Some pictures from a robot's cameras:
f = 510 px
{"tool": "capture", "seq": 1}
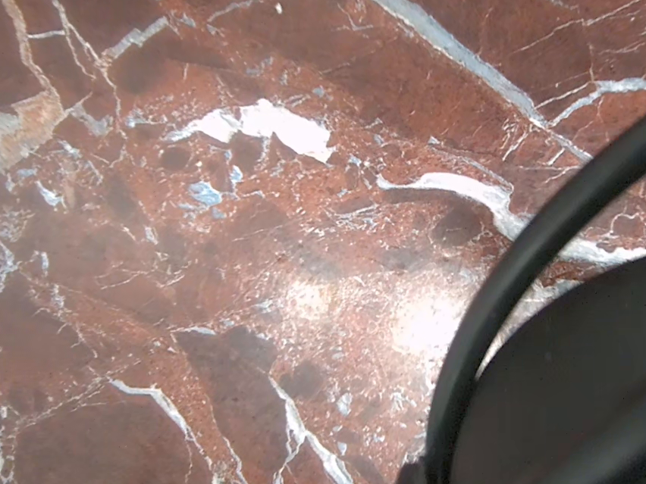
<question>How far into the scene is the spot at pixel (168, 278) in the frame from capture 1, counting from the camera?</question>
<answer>21 centimetres</answer>
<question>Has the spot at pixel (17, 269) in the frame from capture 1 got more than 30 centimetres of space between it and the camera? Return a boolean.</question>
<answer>False</answer>
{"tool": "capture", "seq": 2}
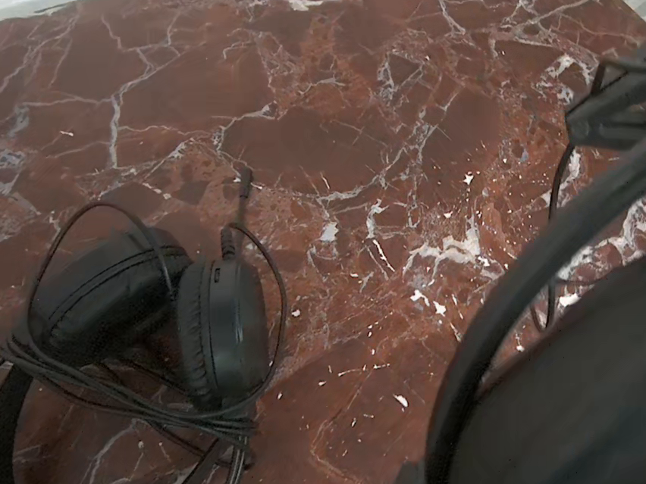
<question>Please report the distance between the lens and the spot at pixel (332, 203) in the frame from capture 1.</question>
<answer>18 centimetres</answer>
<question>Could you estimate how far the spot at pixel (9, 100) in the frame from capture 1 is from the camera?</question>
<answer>20 centimetres</answer>
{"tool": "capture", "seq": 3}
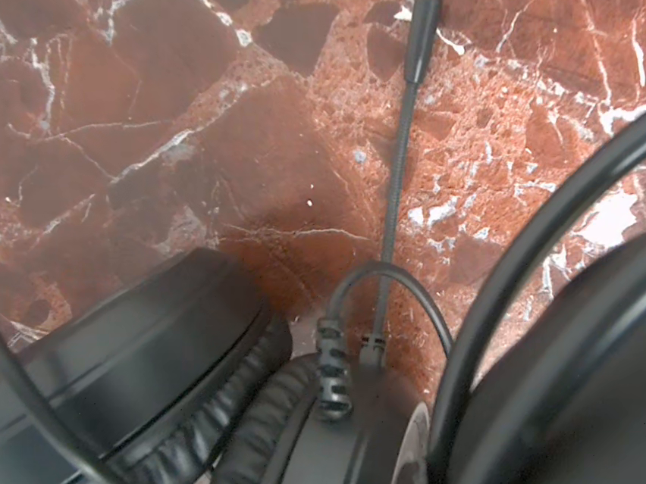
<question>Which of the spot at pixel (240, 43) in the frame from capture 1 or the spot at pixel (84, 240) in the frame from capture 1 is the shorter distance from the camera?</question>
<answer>The spot at pixel (240, 43) in the frame from capture 1</answer>
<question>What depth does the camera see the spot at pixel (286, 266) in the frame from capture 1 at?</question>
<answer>20 centimetres</answer>
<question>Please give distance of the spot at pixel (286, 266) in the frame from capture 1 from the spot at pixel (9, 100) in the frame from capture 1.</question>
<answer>11 centimetres</answer>
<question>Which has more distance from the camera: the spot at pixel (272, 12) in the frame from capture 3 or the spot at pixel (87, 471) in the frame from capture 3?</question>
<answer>The spot at pixel (272, 12) in the frame from capture 3</answer>
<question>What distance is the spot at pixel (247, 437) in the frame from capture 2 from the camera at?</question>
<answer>38 centimetres</answer>
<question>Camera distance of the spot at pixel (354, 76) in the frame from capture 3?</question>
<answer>19 centimetres</answer>
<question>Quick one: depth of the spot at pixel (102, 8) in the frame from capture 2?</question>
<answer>62 centimetres</answer>
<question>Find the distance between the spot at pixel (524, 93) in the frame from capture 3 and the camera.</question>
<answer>17 centimetres</answer>
